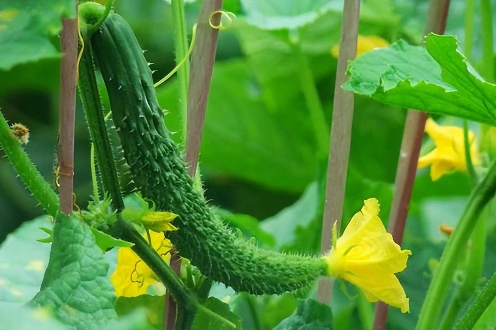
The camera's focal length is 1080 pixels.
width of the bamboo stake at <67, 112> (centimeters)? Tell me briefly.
Just about 0.8 centimeters.

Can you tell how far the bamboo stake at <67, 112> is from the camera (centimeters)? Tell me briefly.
Depth: 55.1 centimeters.

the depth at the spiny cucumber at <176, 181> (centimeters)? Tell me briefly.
59.1 centimeters.

